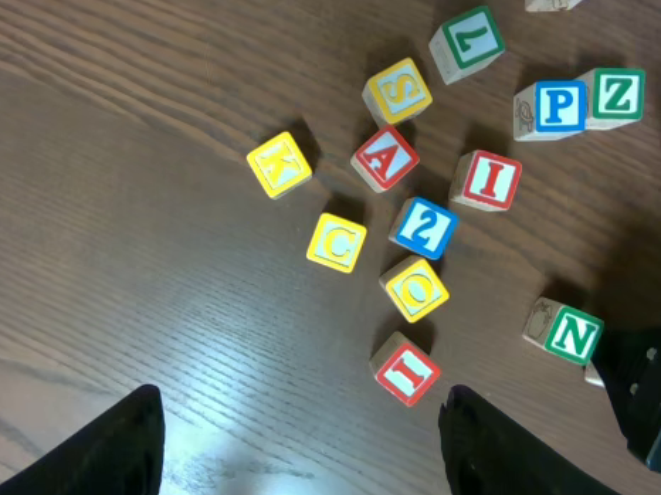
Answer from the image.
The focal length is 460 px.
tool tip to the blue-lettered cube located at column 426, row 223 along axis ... 7.3 in
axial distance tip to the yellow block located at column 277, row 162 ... 7.9 in
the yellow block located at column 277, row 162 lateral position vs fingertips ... left 0.5 in
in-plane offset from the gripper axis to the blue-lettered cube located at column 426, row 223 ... right 3.0 in, down 1.4 in
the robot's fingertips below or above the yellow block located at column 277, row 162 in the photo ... below
